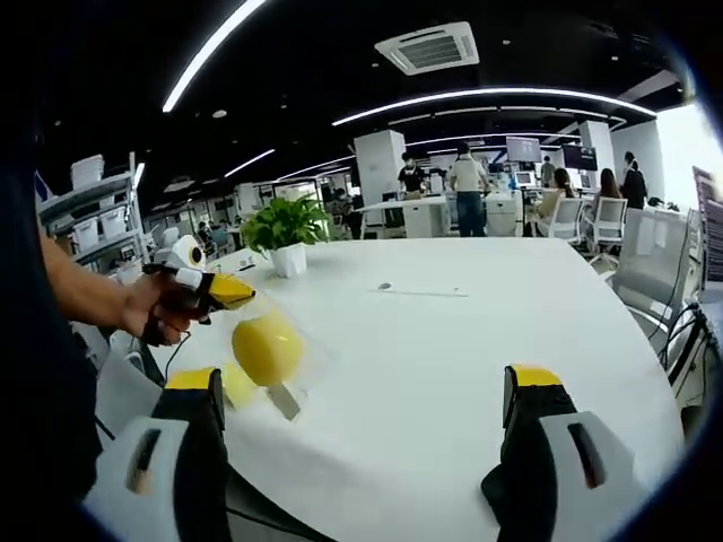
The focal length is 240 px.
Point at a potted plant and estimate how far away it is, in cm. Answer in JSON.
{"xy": [285, 226], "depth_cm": 86.5}
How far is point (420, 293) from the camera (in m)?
0.63
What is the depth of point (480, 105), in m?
3.74
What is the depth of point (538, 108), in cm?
323.0
